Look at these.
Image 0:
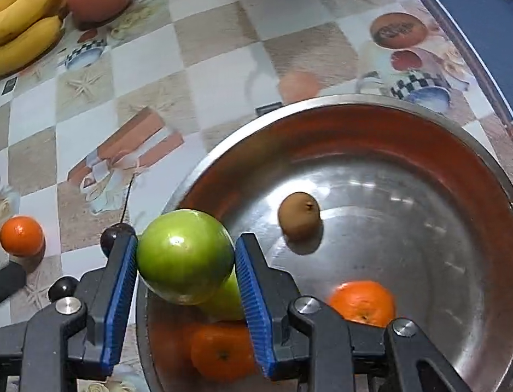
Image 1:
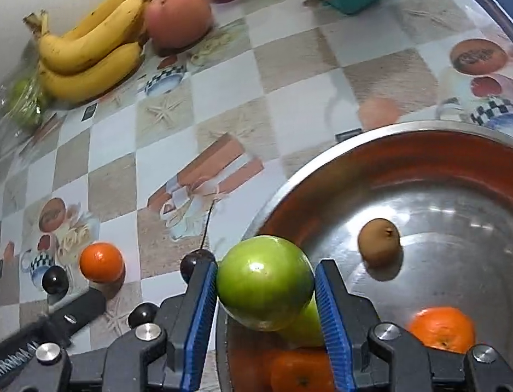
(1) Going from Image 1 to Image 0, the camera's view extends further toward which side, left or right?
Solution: right
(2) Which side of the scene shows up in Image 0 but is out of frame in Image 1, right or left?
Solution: right
